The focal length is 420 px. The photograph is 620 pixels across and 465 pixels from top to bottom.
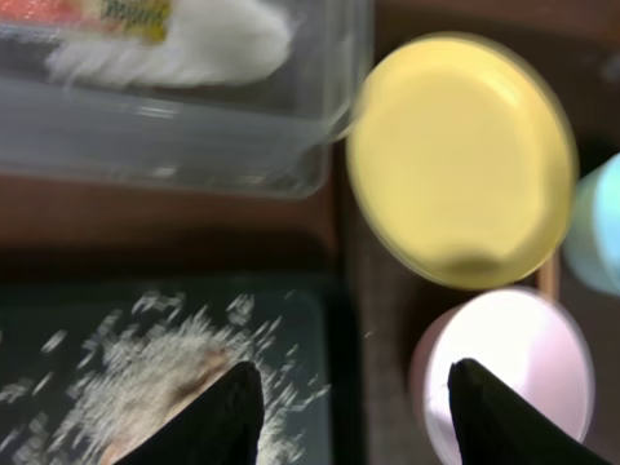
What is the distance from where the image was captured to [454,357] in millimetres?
269

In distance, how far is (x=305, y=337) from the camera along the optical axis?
26.6 centimetres

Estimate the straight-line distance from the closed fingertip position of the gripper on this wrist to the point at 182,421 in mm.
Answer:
38

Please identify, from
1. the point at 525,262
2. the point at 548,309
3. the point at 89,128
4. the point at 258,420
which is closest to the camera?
the point at 258,420

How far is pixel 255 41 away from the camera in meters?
0.25

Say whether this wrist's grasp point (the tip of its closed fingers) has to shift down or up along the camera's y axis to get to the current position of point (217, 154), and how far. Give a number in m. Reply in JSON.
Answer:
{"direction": "up", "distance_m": 0.077}

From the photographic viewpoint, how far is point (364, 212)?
280 mm

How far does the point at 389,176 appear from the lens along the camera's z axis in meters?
0.29

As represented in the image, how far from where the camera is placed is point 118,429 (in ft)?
0.76

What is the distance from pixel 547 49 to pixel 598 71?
0.06 metres

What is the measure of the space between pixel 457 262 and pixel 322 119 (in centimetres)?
16.4

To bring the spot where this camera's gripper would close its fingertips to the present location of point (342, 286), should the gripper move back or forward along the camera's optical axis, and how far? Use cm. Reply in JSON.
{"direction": "forward", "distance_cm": 14.5}

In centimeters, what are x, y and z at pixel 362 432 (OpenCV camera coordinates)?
(3.2, 12.1, 25.1)

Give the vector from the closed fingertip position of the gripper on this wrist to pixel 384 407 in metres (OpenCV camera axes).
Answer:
(0.040, 0.080, 0.174)

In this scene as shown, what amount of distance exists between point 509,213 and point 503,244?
27 millimetres

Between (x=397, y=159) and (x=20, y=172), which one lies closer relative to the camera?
(x=20, y=172)

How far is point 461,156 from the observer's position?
0.31m

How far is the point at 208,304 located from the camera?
0.837ft

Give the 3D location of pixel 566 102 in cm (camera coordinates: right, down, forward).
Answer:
(22.6, -11.5, 34.7)

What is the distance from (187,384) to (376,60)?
251 millimetres

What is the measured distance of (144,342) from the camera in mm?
244

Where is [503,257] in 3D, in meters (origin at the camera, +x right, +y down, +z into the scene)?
(0.143, 0.019, 0.297)

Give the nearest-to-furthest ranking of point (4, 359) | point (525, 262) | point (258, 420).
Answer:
point (258, 420) < point (4, 359) < point (525, 262)

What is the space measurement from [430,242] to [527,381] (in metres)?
0.12

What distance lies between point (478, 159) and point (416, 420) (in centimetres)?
19.6

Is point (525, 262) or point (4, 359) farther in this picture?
point (525, 262)
